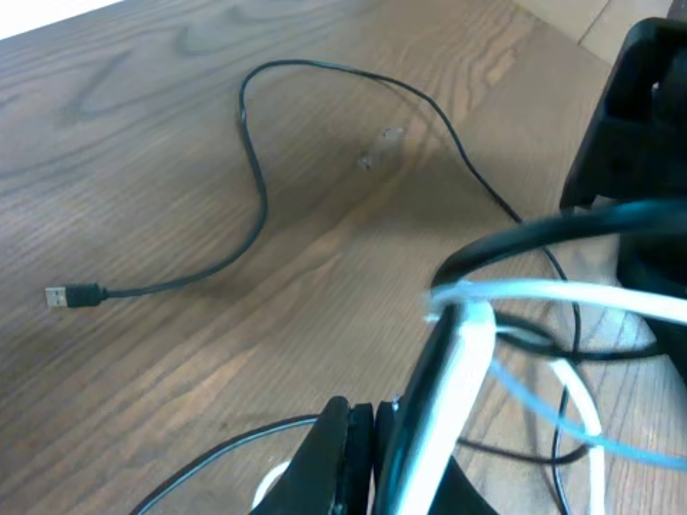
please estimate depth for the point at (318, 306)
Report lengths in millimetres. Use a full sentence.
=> The point at (318, 306) is at a depth of 358 millimetres.
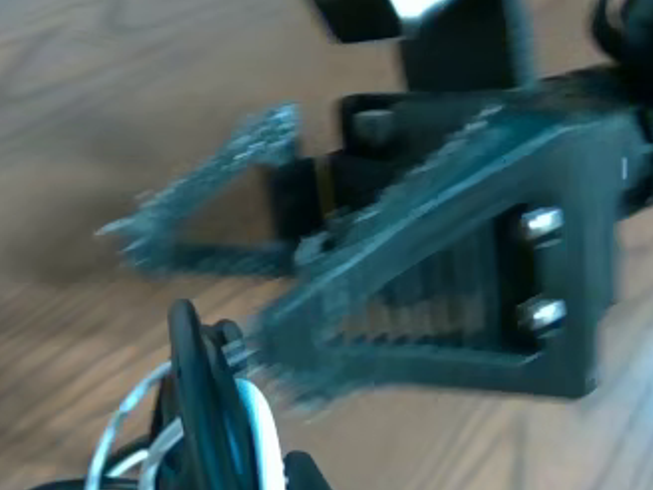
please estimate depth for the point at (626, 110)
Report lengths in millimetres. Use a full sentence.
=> The point at (626, 110) is at a depth of 216 millimetres.
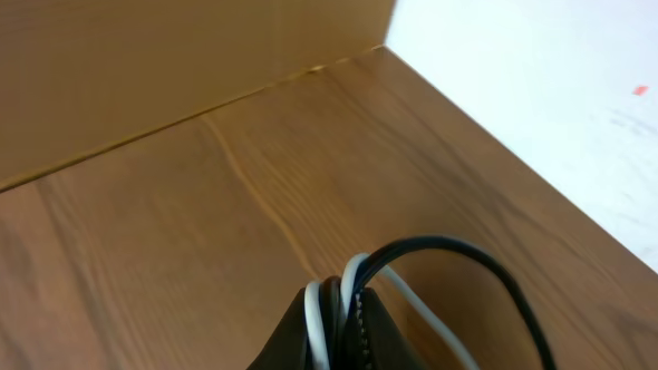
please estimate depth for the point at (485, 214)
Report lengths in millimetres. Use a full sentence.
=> The point at (485, 214) is at a depth of 461 millimetres.
